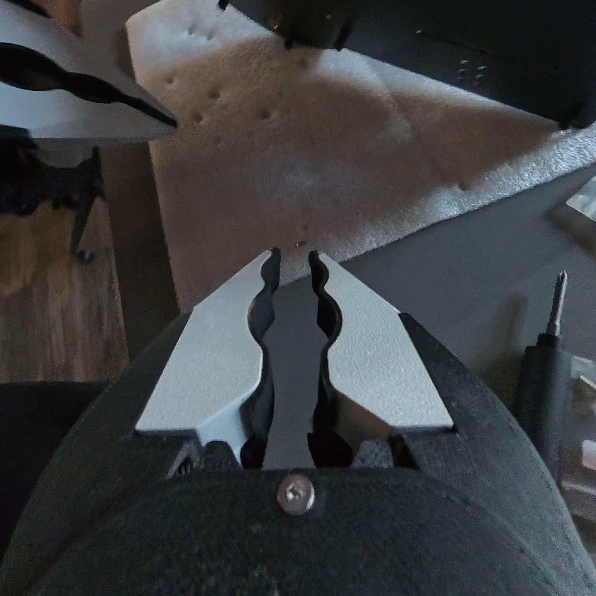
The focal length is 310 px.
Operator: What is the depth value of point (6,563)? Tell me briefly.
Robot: I'd say 0.050 meters.
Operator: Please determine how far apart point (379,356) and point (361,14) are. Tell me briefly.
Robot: Around 0.192 meters, point to point.
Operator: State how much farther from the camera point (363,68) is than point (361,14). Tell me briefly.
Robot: 0.042 meters behind.
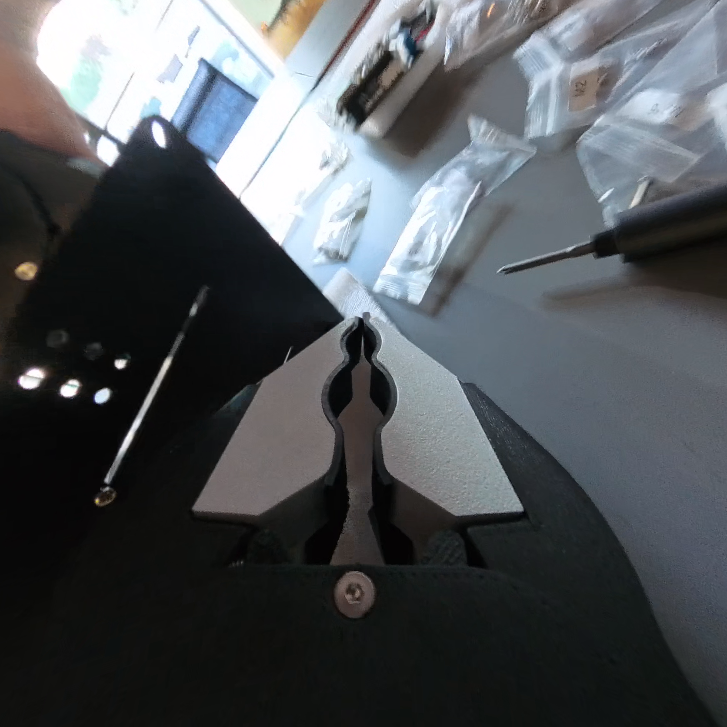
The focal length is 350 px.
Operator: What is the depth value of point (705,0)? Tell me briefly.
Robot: I'd say 0.125 meters.
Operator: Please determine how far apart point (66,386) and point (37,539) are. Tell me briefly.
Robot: Around 0.038 meters, point to point.
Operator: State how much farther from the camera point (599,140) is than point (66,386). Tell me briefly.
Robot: 0.048 meters behind.
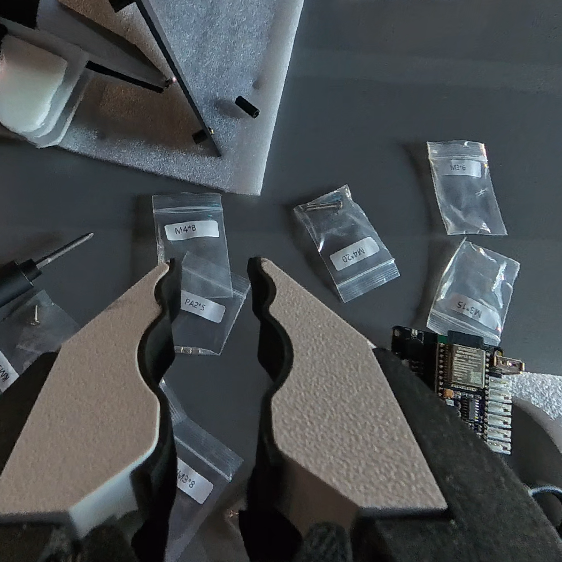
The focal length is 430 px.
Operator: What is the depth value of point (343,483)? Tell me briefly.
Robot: I'd say 0.068 meters.
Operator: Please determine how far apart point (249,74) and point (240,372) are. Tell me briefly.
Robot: Around 0.189 meters, point to point.
